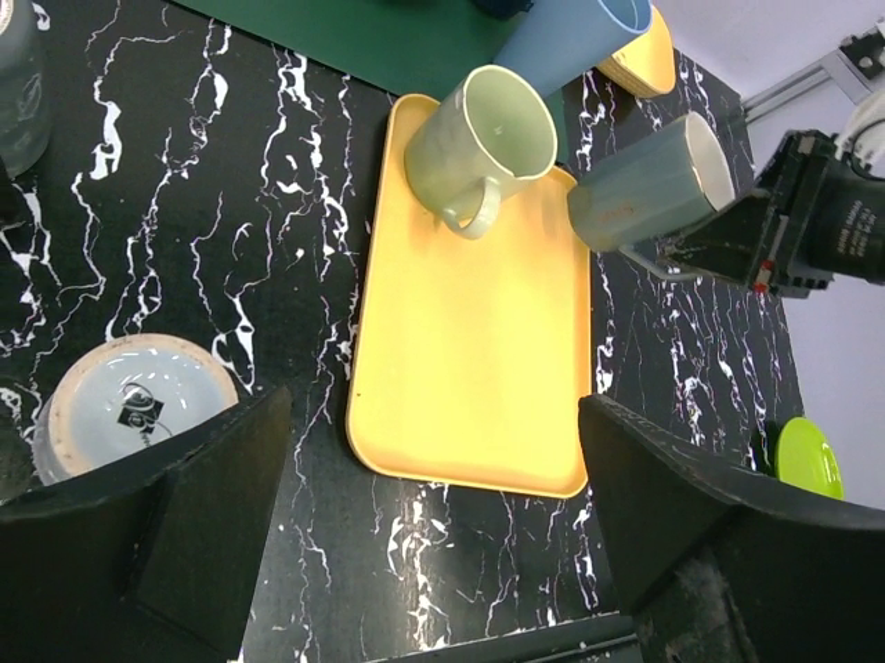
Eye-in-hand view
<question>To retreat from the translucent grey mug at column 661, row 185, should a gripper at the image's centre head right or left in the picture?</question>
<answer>left</answer>
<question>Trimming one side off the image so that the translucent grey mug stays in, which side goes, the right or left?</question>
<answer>left</answer>
